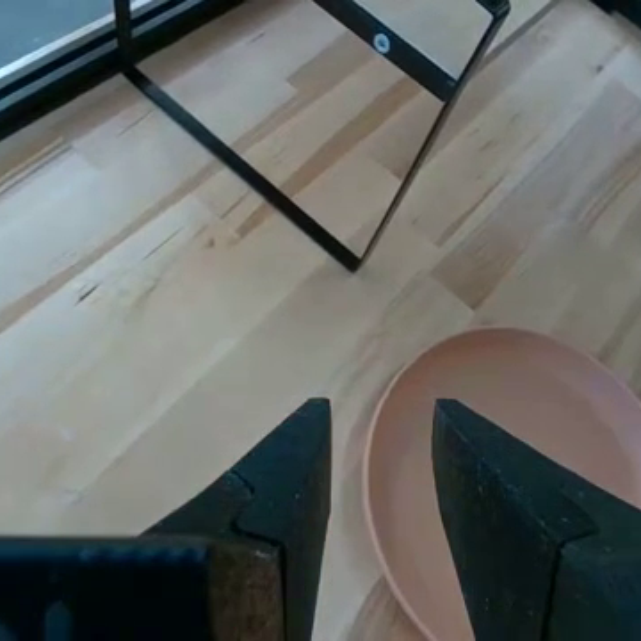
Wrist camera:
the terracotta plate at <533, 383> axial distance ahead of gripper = 22.4 cm
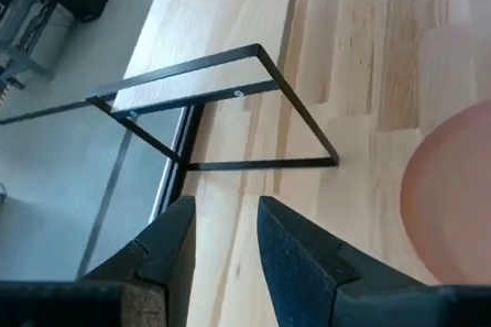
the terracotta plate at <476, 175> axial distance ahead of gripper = 17.0 cm
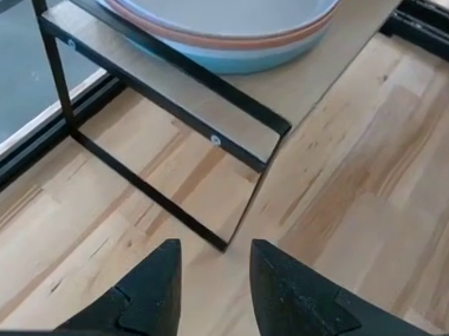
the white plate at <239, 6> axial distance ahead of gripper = 22.8 cm
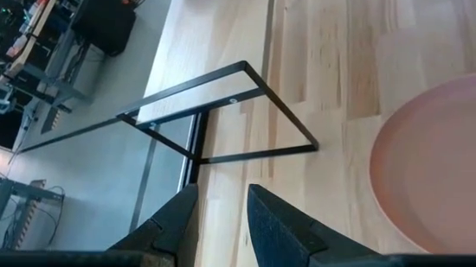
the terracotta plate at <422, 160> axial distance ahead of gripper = 16.6 cm
